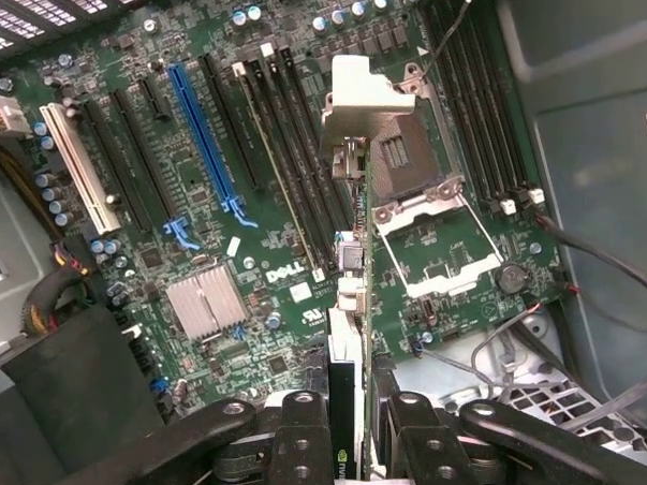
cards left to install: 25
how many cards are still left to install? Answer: 25 cards
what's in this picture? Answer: a black gripper is holding an expansion card edge-on above a green motherboard inside an open computer case.
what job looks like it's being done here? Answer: installing or removing a computer card
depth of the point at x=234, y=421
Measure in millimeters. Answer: 95mm
